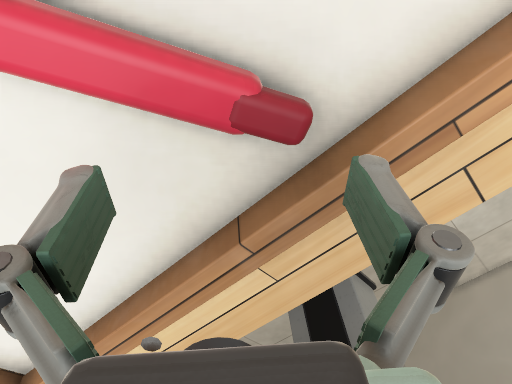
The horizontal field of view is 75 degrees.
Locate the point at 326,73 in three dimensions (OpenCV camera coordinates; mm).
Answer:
(41, -68, 191)

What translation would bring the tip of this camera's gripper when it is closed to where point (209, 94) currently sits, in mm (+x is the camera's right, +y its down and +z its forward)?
(-13, -45, 29)

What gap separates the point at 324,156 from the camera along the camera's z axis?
0.718 feet

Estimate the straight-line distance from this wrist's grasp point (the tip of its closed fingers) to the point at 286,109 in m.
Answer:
0.061

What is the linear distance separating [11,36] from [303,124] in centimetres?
13.9

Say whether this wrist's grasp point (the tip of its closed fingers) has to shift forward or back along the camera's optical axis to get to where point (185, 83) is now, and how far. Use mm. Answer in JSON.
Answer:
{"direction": "forward", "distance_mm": 25}

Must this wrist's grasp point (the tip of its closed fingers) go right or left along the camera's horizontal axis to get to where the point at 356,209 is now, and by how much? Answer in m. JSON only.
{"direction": "right", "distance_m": 0.049}

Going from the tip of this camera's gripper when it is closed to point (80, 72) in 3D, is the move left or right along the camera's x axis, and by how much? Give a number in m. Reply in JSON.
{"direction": "left", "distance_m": 0.071}

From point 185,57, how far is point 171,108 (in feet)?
0.084

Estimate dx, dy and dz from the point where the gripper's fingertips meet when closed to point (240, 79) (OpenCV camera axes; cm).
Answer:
(0.3, -5.3, 3.0)

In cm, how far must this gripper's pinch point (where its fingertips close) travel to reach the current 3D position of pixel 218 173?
9.3

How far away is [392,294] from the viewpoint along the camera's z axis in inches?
3.18

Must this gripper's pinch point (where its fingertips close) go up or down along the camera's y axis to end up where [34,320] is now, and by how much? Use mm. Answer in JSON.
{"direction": "down", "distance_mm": 33}

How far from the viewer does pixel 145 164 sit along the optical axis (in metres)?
0.218

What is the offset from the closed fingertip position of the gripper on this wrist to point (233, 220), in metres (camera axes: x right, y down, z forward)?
(-0.006, 0.025, 0.116)

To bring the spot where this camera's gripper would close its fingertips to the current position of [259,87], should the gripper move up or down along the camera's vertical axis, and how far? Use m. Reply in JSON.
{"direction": "up", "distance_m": 0.050}

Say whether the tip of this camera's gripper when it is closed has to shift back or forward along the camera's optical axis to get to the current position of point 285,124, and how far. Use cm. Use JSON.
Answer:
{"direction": "forward", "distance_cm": 4.2}

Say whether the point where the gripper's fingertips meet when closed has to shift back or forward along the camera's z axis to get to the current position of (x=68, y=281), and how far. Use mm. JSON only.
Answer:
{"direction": "back", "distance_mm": 36}

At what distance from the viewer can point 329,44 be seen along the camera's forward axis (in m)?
0.181
